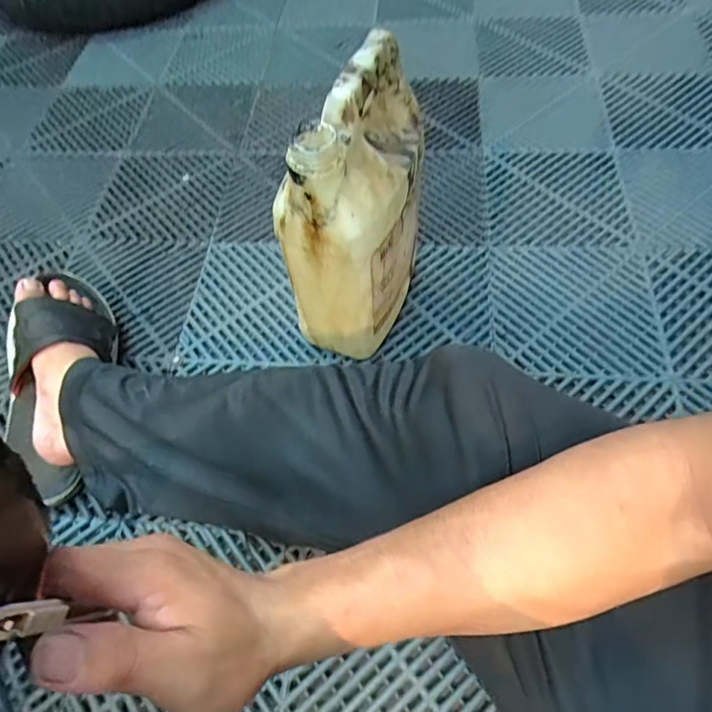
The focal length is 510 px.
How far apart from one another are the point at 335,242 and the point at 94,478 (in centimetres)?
35.1

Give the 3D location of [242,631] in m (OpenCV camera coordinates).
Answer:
(-0.053, 0.128, 0.235)

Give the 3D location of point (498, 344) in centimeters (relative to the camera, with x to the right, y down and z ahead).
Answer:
(17.1, -1.4, 61.1)

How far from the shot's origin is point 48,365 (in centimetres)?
52.4

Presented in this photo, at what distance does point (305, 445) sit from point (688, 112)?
79.0cm

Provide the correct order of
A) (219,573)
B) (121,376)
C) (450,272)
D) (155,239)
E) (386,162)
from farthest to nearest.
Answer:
(155,239) > (450,272) > (121,376) > (386,162) > (219,573)

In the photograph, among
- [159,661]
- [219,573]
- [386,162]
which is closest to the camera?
[159,661]

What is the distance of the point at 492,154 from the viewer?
75.6 centimetres

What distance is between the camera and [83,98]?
93.8cm

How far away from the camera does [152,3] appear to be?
3.458ft

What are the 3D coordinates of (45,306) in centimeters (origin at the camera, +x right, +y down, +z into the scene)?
(-34.0, -5.4, 55.4)

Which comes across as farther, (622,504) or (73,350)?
(73,350)

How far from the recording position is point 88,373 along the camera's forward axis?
50.9 centimetres

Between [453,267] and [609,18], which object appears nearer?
[453,267]

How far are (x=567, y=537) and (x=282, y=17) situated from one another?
3.715 feet

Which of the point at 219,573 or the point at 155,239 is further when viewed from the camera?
the point at 155,239

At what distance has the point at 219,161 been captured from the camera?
81.3 cm

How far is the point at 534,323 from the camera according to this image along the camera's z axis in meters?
0.617

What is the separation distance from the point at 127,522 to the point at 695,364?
65.0cm

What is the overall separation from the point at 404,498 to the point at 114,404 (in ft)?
0.969

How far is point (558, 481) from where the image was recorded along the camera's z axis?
10.83 inches

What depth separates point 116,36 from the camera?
1.037 meters

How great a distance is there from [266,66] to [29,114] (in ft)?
1.427
